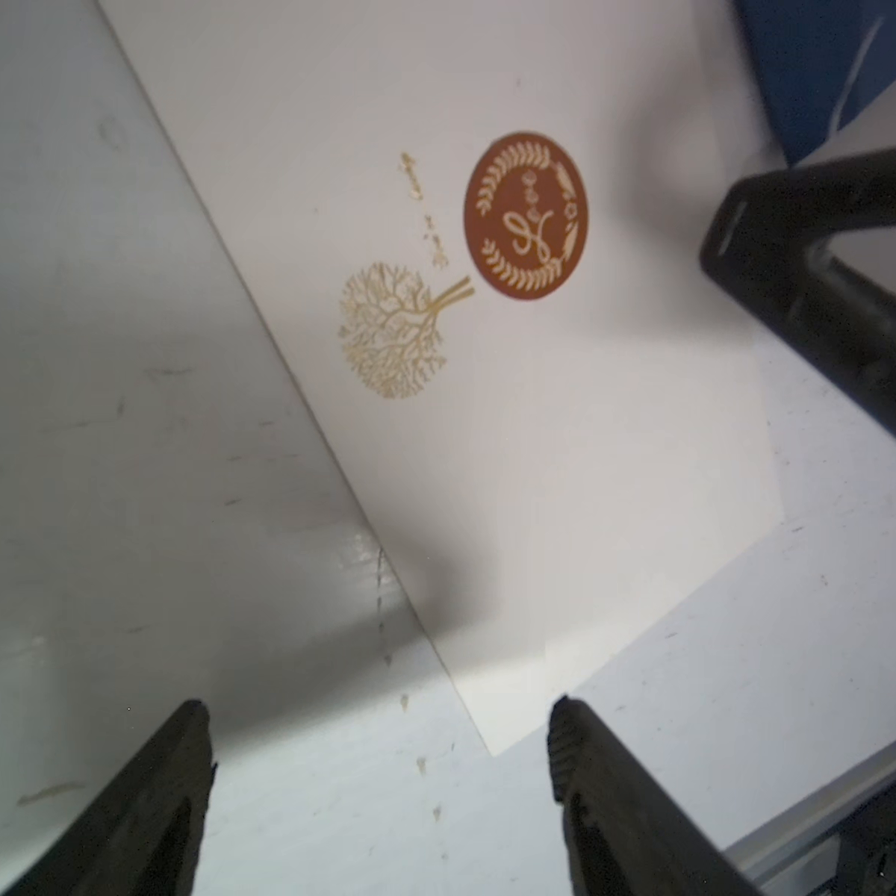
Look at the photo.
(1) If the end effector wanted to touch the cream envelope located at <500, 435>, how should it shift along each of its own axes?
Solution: Right: 23 millimetres, up: 39 millimetres, forward: 37 millimetres
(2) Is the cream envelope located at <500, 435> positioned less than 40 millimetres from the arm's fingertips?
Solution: No
